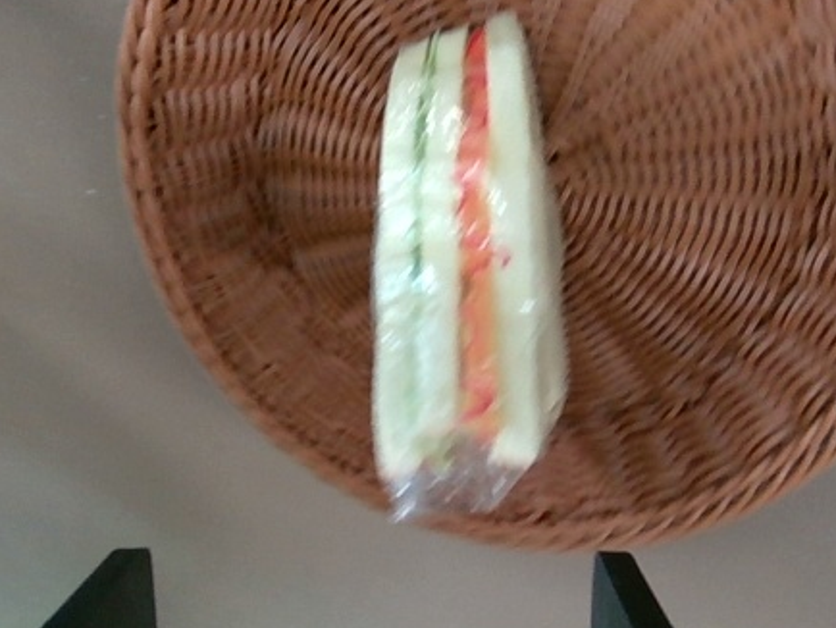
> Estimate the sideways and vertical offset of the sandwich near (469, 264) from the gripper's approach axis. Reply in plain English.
In the gripper's own frame, pointing the fingers straight at the sandwich near (469, 264) calls for a shift of 2.3 cm right and 5.8 cm up.
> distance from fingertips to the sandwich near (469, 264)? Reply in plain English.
The gap between the jaw tips and the sandwich near (469, 264) is about 9.5 cm.
